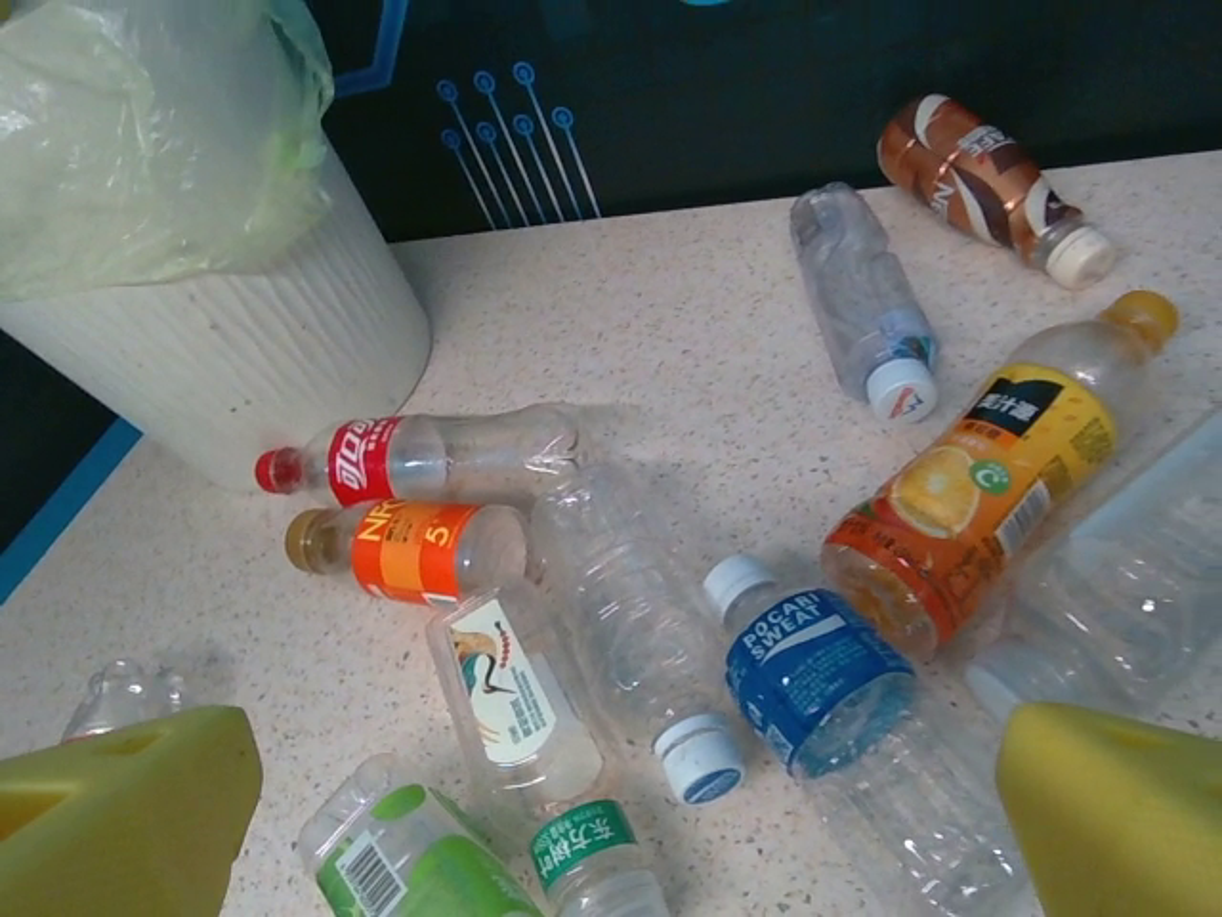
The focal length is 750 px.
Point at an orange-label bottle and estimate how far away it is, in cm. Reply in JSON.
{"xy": [957, 514], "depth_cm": 29.8}
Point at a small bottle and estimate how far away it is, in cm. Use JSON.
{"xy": [881, 342], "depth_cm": 38.4}
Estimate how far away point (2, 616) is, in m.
0.56
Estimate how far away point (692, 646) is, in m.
0.31
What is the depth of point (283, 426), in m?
0.51
